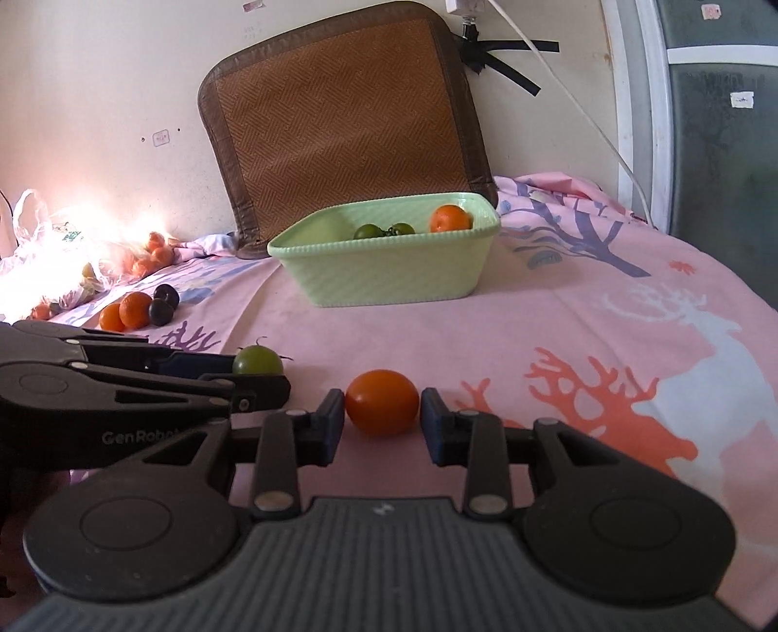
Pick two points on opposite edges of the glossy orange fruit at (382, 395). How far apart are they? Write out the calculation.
Actual size ~ 2.7 cm
Endpoints: (382, 369), (382, 437)
Size in pixels = 437 - 369 = 68 px
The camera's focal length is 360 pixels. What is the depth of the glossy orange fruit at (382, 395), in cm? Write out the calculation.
Distance = focal length * actual size / size in pixels = 360 * 2.7 / 68 = 14.3 cm
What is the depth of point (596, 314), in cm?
20.7
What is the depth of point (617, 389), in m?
0.15
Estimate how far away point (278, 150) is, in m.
0.47
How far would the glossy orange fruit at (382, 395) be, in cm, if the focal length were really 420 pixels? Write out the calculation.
Distance = focal length * actual size / size in pixels = 420 * 2.7 / 68 = 16.7 cm
